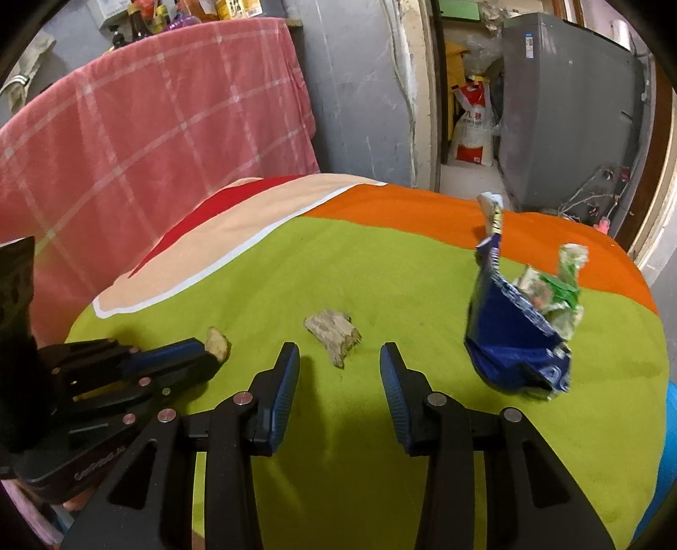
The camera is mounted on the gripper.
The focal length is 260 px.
Input: Is it the surface at [468, 334] or the surface at [247, 156] that's farther from the camera? Reply in plain English.
Output: From the camera's viewpoint, the farther of the surface at [468, 334] and the surface at [247, 156] is the surface at [247, 156].
Input: How far is the blue packet near [514, 339] from me, looking through this camera? Reply in plain English.
Output: The blue packet near [514, 339] is at a depth of 8.6 cm.
Input: closer to camera: the green wrapper near [559, 292] or the surface at [292, 169]? Reply in plain English.
Output: In the depth comparison of the green wrapper near [559, 292] and the surface at [292, 169], the closer one is the green wrapper near [559, 292].
Input: Let me know the depth of the surface at [129, 407]. Reply in plain English.
Output: The distance between the camera and the surface at [129, 407] comes out to 8.3 cm.
Input: Work out whether the surface at [188, 168] or the surface at [152, 319] is the more distant one. Reply in plain English.
Output: Comparing the surface at [152, 319] and the surface at [188, 168], the more distant object is the surface at [188, 168].
Input: Find the distance between the surface at [207, 105] and the camera. Reply in plain English.
Output: Relative to the camera, the surface at [207, 105] sits at a depth of 25.7 cm.
Input: What is the direct line distance between the blue packet near [514, 339] and the green wrapper near [559, 292]? Reply in plain English.
Output: The real-world distance between the blue packet near [514, 339] and the green wrapper near [559, 292] is approximately 4.2 cm.
